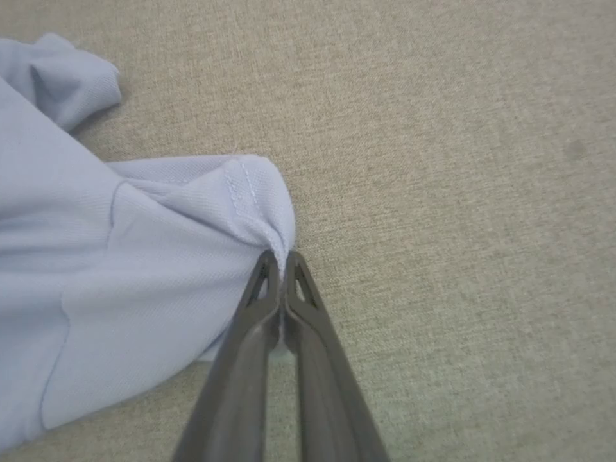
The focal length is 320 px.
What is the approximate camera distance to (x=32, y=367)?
10.5 cm

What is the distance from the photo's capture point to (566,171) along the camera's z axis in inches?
5.39

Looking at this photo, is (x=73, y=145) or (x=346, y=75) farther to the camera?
(x=346, y=75)

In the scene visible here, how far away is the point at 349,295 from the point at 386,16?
0.134m

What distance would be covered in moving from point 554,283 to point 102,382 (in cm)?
17.1

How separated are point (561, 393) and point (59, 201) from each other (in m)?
0.194

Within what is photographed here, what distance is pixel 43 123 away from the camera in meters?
0.116

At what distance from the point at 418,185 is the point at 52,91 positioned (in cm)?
16.6

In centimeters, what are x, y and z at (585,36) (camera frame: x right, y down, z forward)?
(12.8, -9.0, 15.4)

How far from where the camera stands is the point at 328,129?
13.8 cm

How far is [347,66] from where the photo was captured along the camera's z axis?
0.147m

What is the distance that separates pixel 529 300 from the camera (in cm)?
12.5

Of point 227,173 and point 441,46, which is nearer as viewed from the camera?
point 227,173

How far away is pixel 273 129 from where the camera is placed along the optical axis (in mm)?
138

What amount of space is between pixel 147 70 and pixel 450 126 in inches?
5.63

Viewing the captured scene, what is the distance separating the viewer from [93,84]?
5.14 inches

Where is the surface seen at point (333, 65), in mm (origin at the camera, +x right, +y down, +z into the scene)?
(12, -76, 147)

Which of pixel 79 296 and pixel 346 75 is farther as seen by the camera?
pixel 346 75

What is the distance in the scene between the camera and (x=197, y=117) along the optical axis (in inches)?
5.48

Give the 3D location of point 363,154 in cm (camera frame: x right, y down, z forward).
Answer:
(2.3, -3.2, 13.6)

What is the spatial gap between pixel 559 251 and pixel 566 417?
0.192ft
